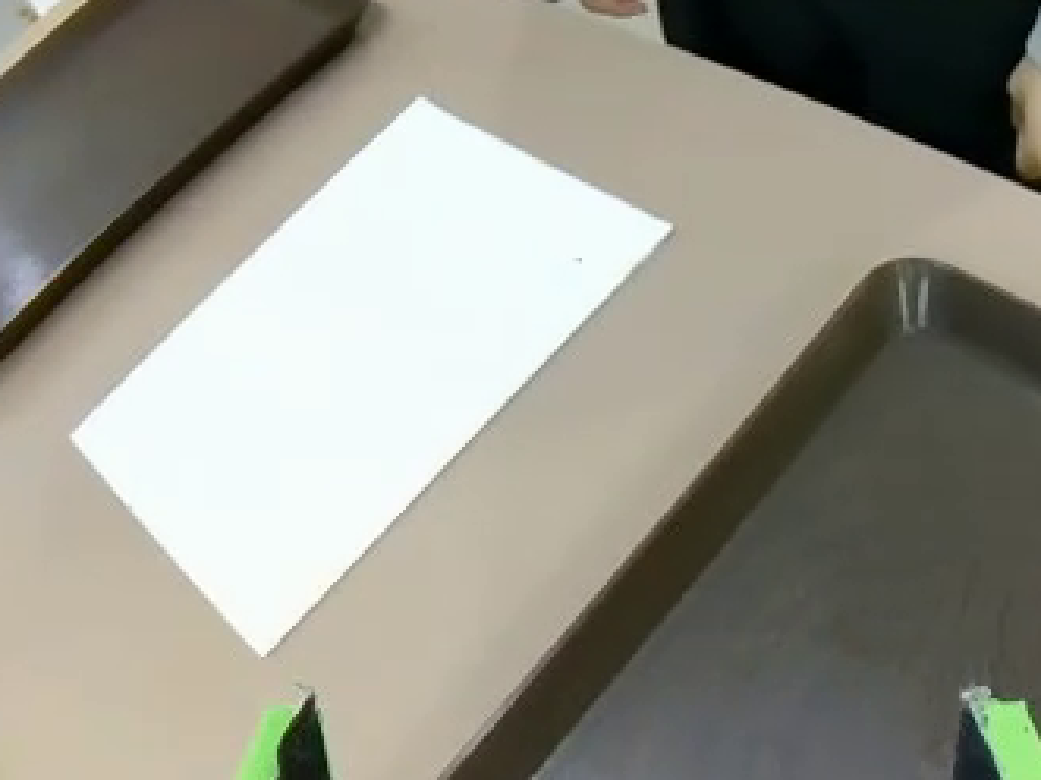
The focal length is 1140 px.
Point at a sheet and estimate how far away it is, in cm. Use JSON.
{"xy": [375, 356], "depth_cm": 58.2}
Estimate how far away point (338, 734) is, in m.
0.469
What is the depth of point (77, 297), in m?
0.666
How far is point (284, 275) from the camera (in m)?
0.632
